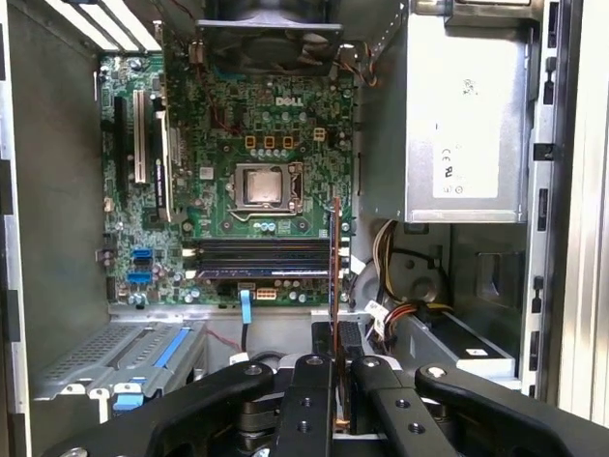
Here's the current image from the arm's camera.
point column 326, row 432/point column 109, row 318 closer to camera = point column 326, row 432
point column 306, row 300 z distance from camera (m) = 0.39
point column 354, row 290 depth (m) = 0.40
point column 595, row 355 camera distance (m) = 0.24
